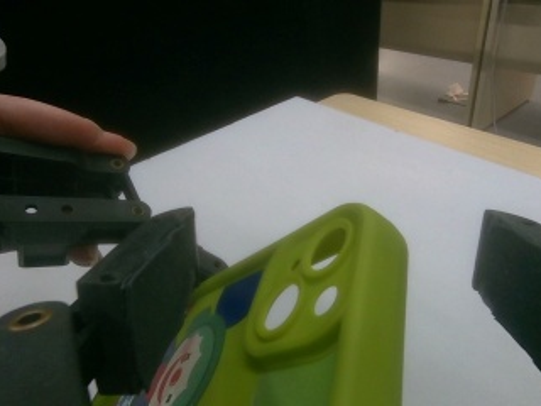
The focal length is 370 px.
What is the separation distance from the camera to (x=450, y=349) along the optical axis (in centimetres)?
21.2

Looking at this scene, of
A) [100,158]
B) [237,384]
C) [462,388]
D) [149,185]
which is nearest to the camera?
[237,384]

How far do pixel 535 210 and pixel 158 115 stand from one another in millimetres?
901

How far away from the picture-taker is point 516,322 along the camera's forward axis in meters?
0.067

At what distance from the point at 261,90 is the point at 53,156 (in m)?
1.101

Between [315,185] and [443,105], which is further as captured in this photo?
[443,105]

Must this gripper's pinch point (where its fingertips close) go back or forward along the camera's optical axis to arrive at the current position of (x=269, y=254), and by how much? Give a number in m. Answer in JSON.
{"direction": "back", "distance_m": 0.024}

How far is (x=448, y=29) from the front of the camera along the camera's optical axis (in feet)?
4.914

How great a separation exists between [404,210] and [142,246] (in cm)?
29.3

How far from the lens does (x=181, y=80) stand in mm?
1000

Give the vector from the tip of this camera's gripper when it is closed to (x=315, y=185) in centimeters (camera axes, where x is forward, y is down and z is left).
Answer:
(26.4, -2.5, -2.8)

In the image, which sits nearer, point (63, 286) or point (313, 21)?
point (63, 286)

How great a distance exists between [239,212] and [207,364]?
0.277 meters

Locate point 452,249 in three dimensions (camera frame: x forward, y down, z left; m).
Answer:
(0.275, 0.036, -0.142)

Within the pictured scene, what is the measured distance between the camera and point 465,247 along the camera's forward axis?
27.5 centimetres

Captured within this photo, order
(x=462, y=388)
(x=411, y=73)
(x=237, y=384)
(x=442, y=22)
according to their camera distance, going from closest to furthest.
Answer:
(x=237, y=384), (x=462, y=388), (x=442, y=22), (x=411, y=73)

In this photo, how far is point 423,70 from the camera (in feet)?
7.842

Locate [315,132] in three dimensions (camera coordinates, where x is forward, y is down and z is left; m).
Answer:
(0.469, -0.090, -0.058)

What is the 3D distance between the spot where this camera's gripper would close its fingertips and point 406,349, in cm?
15.0

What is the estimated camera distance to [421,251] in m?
0.280

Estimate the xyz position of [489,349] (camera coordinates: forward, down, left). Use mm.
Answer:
(207, 88, -131)

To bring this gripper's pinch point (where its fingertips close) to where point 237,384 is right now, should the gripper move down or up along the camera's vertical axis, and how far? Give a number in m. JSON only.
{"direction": "down", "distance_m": 0.027}

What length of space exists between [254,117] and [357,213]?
486 mm

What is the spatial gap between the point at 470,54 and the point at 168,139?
1288mm

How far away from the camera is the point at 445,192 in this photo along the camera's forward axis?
13.12 inches

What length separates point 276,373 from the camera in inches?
2.38

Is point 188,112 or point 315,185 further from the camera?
point 188,112
